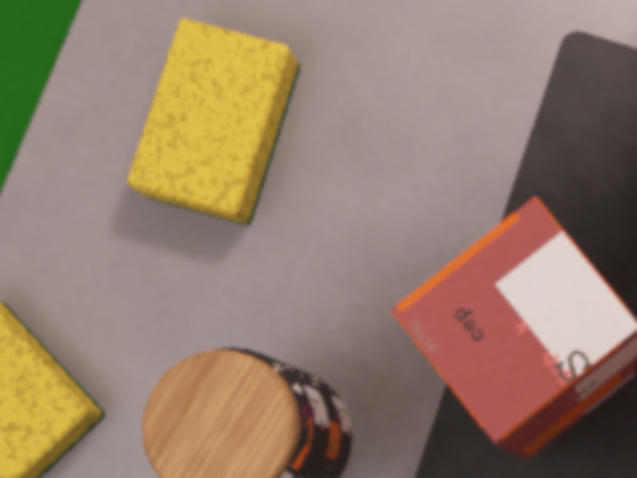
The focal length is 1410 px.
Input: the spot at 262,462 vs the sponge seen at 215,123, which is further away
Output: The sponge seen at 215,123 is further.
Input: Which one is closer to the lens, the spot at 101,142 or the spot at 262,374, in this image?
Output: I'd say the spot at 262,374.
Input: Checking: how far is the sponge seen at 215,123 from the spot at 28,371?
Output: Looks like 168 mm.
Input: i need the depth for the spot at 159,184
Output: That's 798 mm.
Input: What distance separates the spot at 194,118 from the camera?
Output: Somewhere near 801 mm.
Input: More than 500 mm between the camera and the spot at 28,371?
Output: Yes.
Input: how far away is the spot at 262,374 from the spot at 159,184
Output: Roughly 176 mm.
